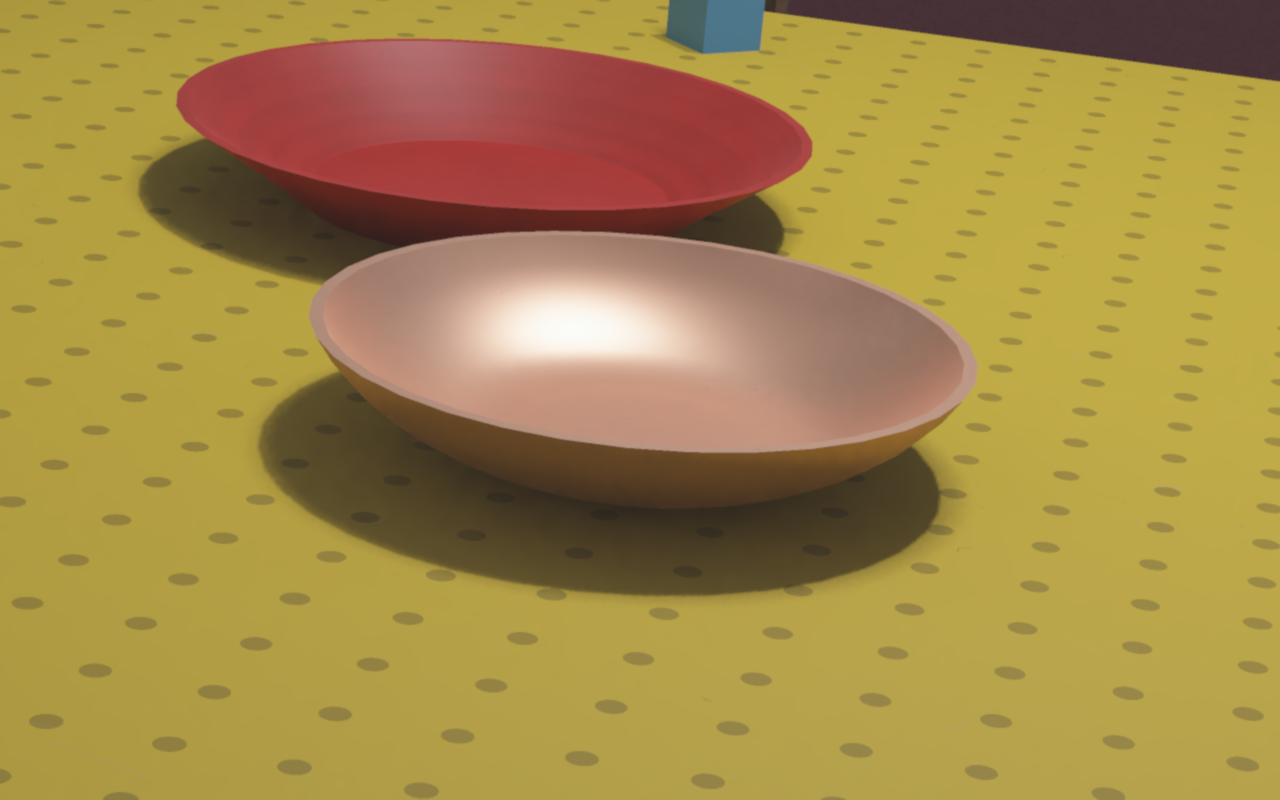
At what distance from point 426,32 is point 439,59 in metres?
0.122

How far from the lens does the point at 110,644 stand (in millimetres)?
590

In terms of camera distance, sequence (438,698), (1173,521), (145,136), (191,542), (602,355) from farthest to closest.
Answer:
(145,136) → (602,355) → (1173,521) → (191,542) → (438,698)

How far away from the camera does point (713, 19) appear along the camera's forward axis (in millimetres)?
1068

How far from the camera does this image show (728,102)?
0.921 m

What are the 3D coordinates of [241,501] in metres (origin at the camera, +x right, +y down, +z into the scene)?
(-0.083, 0.021, 0.661)

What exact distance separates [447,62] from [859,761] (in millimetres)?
420

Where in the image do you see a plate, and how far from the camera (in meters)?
[490, 137], 0.928 meters

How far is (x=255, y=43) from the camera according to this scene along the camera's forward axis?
3.378 ft

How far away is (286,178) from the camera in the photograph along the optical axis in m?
0.815

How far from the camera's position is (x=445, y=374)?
725mm

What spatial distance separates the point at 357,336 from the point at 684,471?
105mm

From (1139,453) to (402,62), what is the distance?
298mm

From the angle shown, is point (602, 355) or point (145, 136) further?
point (145, 136)

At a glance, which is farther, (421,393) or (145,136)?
(145,136)

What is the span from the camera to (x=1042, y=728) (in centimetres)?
59.1

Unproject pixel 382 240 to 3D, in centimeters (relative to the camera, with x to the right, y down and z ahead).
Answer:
(-6.8, -4.2, 83.7)

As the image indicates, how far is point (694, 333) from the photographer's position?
2.481ft
